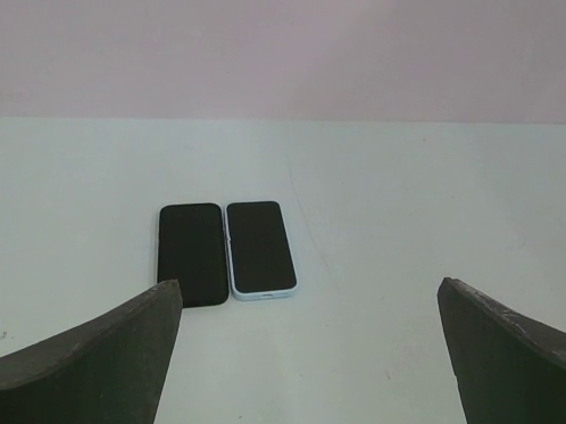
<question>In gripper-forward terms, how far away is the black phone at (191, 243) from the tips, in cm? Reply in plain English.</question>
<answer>The forward offset of the black phone at (191, 243) from the gripper's fingertips along the approach axis is 23.9 centimetres.</answer>
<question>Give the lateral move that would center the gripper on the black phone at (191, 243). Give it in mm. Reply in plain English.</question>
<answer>I need to move sideways to line up with the black phone at (191, 243), and the move is 143 millimetres left.</answer>
